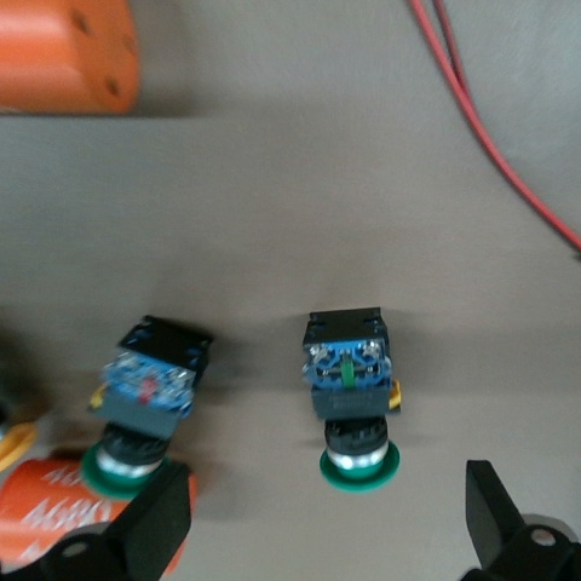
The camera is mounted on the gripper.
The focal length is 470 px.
How far the fingers are from the orange cylinder at column 42, row 55? [mm]

155 mm.

